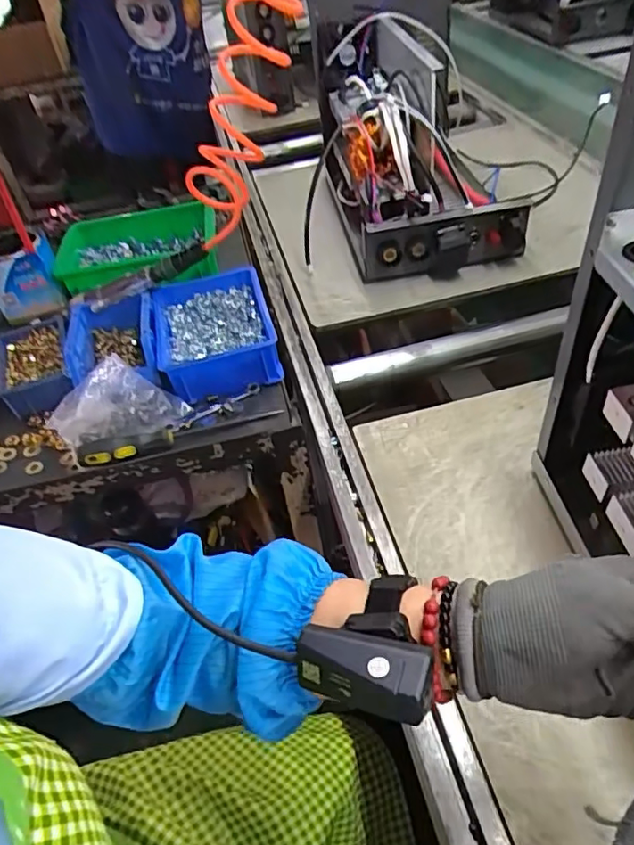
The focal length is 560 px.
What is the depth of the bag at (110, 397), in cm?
67.0
